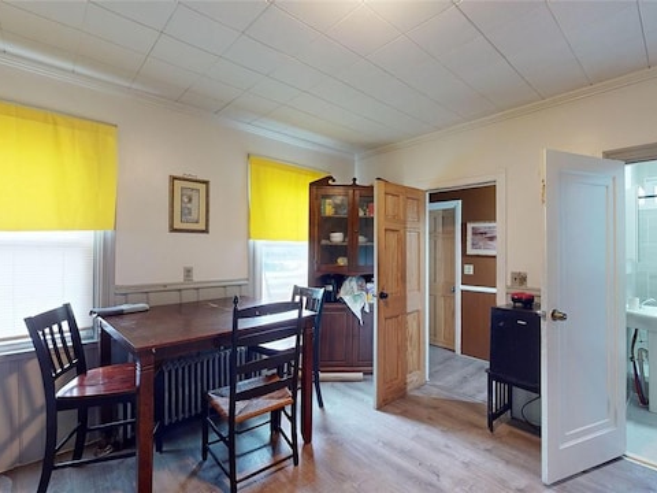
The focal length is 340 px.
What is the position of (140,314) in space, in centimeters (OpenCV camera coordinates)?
(-131, 48, 257)

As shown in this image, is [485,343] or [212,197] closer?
[212,197]

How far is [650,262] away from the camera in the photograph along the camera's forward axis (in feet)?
10.5

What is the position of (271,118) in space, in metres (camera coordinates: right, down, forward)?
(-0.50, -1.19, 3.23)

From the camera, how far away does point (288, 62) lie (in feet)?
7.33

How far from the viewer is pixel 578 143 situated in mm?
2361

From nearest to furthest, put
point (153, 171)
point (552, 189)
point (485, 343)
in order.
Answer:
1. point (552, 189)
2. point (153, 171)
3. point (485, 343)

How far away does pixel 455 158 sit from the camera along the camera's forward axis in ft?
10.5

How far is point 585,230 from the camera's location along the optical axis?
2002 mm

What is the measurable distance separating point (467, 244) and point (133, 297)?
376cm

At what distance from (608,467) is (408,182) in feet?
9.29

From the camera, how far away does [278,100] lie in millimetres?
2840

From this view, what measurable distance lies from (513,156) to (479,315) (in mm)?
2218

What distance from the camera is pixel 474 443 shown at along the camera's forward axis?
2.32m

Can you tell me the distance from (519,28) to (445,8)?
459 mm

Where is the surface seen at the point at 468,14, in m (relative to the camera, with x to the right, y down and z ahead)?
(0.72, -1.18, 1.65)

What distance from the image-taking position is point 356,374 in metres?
3.52

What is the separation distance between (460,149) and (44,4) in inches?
118

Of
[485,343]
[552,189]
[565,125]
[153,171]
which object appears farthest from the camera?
[485,343]

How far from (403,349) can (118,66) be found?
3.11 metres

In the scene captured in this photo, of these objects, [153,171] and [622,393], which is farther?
[153,171]

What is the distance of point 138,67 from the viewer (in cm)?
242
